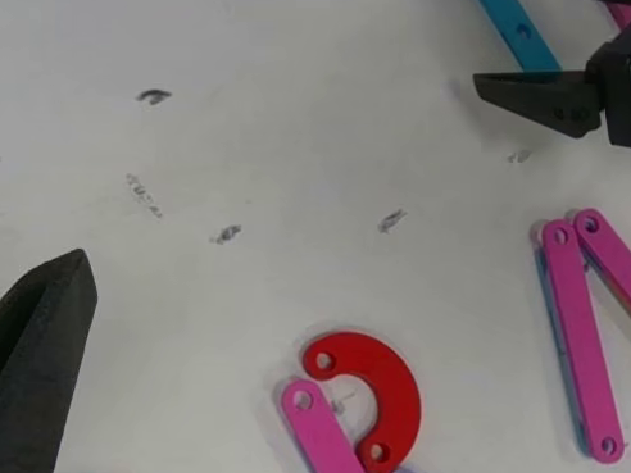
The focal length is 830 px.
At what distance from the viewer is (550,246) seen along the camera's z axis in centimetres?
43.8

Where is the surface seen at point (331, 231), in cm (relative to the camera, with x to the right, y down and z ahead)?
(0.9, -0.2, 41.8)

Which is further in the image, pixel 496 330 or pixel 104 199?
pixel 496 330

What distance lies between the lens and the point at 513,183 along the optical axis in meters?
0.457

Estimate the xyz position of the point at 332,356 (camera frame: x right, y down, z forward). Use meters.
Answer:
(0.009, 0.058, 0.394)

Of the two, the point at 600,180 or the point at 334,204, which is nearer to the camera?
the point at 334,204

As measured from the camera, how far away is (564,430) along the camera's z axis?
1.386 feet

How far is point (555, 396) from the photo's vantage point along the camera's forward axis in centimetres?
42.6

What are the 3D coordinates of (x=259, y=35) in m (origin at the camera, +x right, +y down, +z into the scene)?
(-0.028, -0.103, 0.439)

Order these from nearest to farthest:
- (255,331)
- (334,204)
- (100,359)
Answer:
(100,359), (255,331), (334,204)

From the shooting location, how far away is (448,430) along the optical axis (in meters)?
0.405

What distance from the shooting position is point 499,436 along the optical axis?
41.1 centimetres

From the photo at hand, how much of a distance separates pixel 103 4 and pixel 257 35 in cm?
7.7

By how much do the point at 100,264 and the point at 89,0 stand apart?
5.29 inches

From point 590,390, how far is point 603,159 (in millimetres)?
140

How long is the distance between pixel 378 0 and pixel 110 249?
0.204m

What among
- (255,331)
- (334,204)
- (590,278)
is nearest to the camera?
(255,331)

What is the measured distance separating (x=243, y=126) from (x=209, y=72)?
1.26 inches

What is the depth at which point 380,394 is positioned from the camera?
0.395 meters

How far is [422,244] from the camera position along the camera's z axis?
0.430 meters

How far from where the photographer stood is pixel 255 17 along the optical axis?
442 mm

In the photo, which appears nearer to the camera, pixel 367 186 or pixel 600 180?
pixel 367 186

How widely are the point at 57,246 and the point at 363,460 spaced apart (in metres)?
0.171
